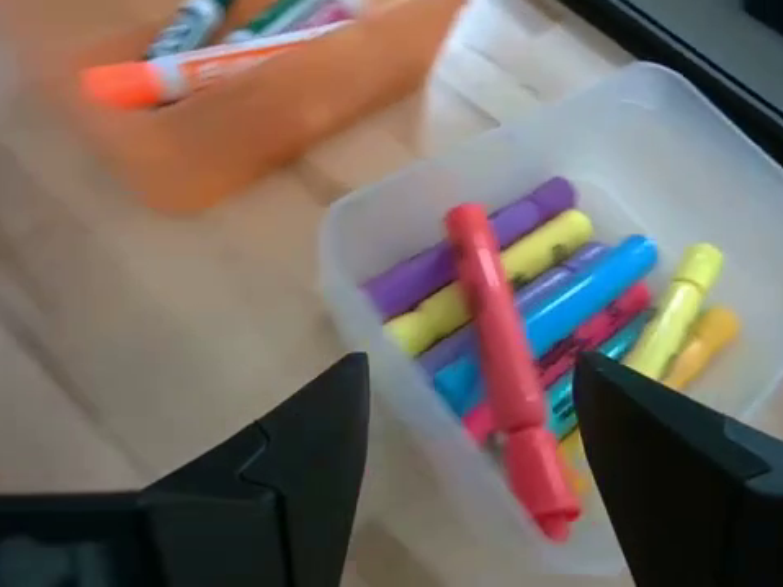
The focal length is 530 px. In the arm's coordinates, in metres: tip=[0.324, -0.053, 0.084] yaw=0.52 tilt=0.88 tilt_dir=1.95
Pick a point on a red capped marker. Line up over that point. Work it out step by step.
Red capped marker: pixel (504, 362)
Spot straight below the gripper: (441, 434)
Gap right in the picture ≈ 0.022 m
Gap up in the picture ≈ 0.026 m
Picture right, in the arm's axes = (cos(yaw), sin(yaw)) = (cos(0.52), sin(0.52)) = (0.868, 0.497)
Picture up, in the arm's axes = (-sin(yaw), cos(yaw)) = (-0.497, 0.868)
Move = gap right × picture right + gap up × picture up = 0.022 × (0.868, 0.497) + 0.026 × (-0.497, 0.868) = (0.006, 0.034) m
Target = tip + move = (0.324, -0.053) + (0.006, 0.034) = (0.330, -0.019) m
Distance to move = √(0.006² + 0.034²) = 0.035 m
Already lined up (within 0.02 m)? 0.035 ≥ 0.02, so no
